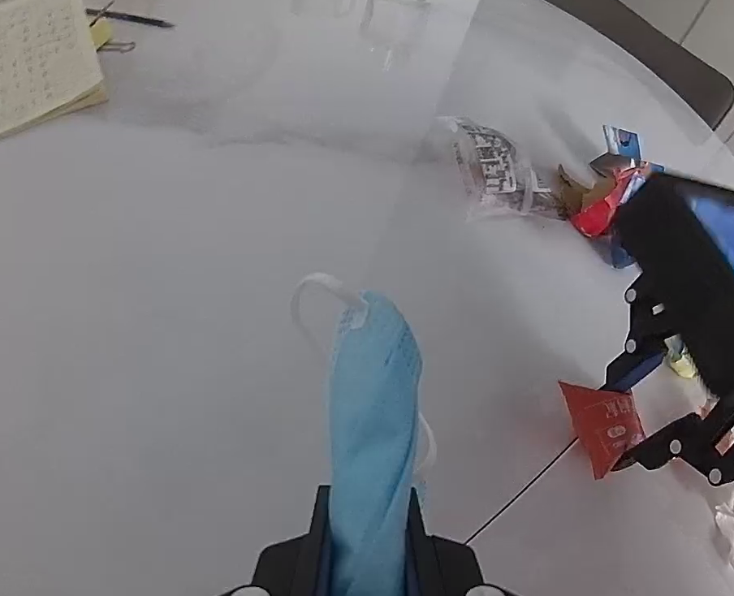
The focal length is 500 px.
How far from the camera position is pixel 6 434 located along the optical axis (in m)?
0.193

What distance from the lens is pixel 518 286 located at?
32.7 cm

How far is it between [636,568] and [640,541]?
0.017 m

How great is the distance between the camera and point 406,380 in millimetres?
111

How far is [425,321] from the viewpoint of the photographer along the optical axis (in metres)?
0.289

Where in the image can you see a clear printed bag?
(491, 164)

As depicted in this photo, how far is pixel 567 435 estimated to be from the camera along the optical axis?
0.876 feet

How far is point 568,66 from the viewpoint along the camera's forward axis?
64.2cm

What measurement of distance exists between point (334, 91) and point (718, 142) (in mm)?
712

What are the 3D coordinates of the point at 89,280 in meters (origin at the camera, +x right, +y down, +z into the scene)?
(-0.157, -0.016, 0.255)

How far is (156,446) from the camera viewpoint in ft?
0.693

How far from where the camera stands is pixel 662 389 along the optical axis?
30.9 cm

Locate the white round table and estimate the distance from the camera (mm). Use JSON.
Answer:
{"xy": [88, 346], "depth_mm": 232}

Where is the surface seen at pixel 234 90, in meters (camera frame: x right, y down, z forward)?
(-0.110, -0.181, 0.392)

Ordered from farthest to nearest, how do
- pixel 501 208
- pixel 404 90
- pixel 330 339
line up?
pixel 404 90 → pixel 501 208 → pixel 330 339

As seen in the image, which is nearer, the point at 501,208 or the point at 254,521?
the point at 254,521

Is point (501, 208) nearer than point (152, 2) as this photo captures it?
Yes

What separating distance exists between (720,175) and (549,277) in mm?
515

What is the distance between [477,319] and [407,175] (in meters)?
0.129

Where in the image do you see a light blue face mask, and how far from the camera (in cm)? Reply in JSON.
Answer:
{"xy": [373, 388], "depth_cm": 10.8}
